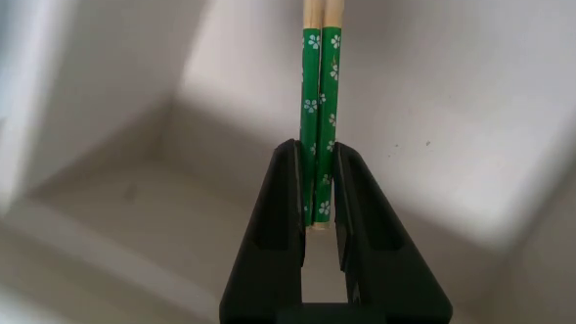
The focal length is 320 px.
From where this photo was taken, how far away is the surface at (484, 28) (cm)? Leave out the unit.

21.8

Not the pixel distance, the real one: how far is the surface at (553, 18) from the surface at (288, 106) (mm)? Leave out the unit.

192

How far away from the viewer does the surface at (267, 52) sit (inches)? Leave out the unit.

9.9

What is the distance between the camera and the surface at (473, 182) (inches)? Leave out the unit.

10.0

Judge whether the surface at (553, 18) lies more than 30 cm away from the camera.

nope

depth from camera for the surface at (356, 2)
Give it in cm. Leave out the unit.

22.8

